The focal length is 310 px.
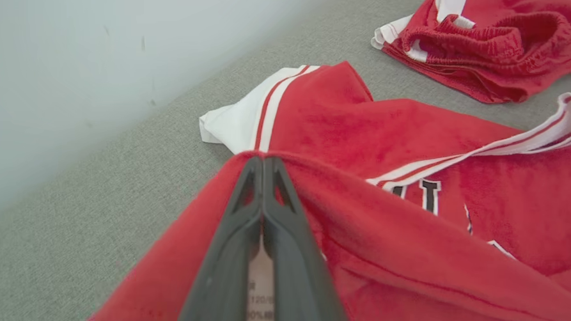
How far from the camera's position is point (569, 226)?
7.93 inches

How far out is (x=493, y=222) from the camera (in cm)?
20.5

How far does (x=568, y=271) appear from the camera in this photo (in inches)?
7.24

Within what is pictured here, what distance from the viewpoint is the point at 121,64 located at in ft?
1.255

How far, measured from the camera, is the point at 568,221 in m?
0.203

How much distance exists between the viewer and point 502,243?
19.9 centimetres

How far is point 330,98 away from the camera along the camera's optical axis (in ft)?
0.646

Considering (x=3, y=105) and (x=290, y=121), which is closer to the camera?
(x=290, y=121)

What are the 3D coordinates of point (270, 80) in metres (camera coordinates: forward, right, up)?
(0.214, -0.011, 0.056)

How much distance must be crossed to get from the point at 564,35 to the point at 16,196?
1.951 ft

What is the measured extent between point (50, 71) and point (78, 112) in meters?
0.065

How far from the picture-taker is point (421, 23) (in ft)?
1.011

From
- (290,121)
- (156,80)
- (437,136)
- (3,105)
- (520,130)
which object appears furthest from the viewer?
(156,80)

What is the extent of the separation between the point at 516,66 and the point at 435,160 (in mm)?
122

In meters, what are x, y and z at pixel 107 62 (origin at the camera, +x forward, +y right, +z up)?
(0.367, -0.225, 0.122)

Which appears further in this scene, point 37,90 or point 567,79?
point 37,90

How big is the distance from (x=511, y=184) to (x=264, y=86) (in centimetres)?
17.6
